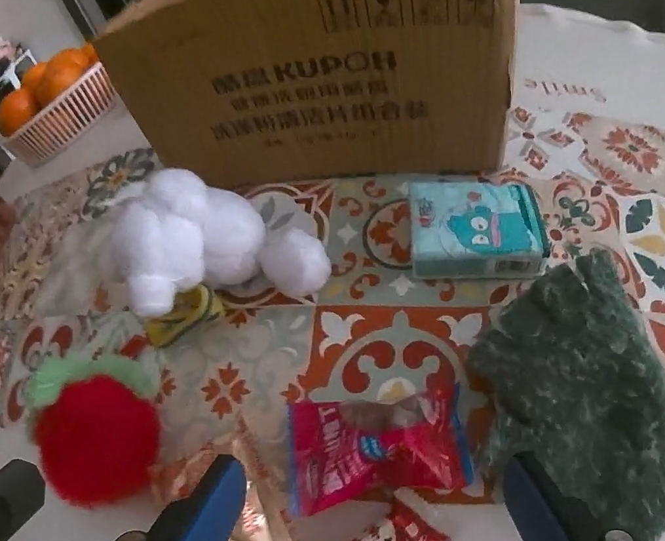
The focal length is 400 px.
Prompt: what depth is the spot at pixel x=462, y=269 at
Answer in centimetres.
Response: 20

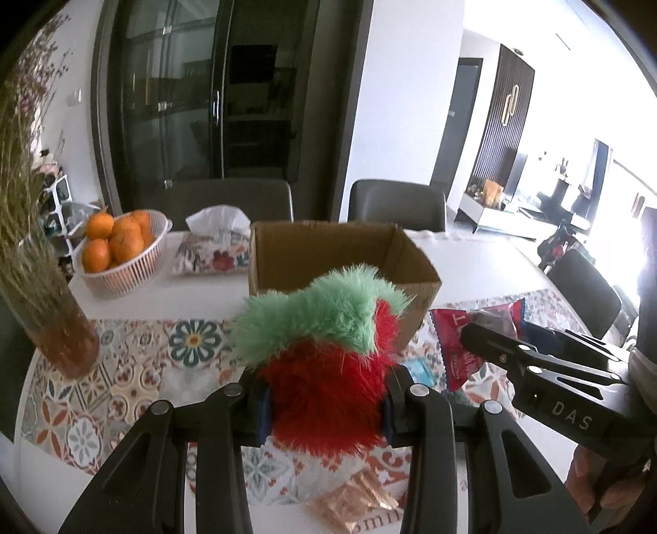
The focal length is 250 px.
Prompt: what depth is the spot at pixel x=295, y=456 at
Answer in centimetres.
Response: 25

